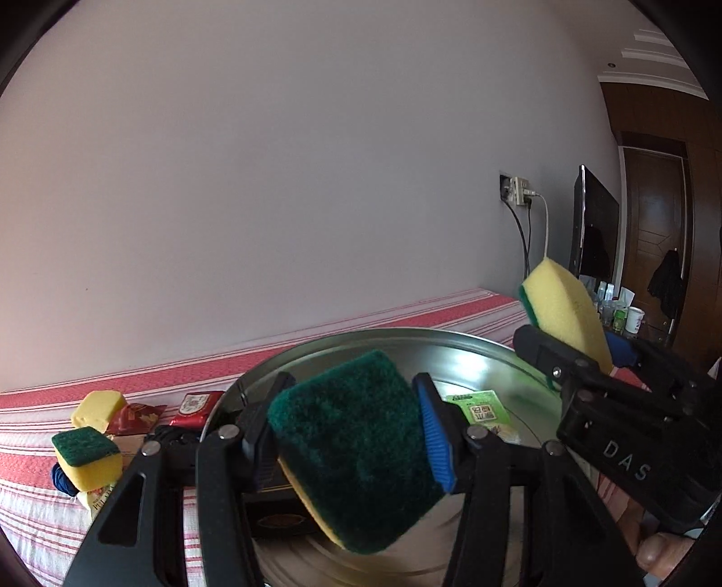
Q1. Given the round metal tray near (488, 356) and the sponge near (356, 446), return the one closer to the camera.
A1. Should be the sponge.

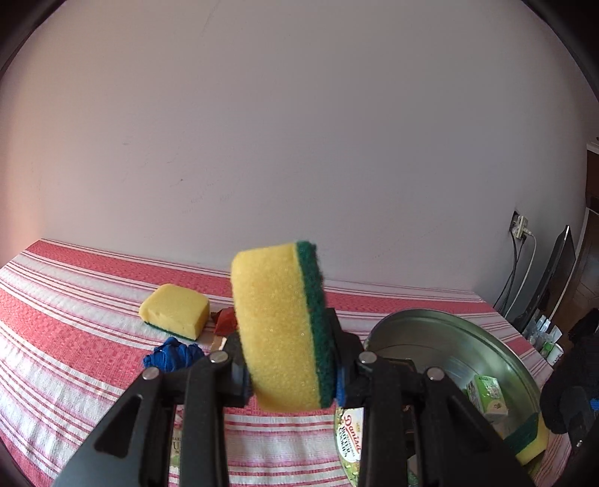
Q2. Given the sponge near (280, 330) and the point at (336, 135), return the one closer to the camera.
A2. Should be the sponge near (280, 330).

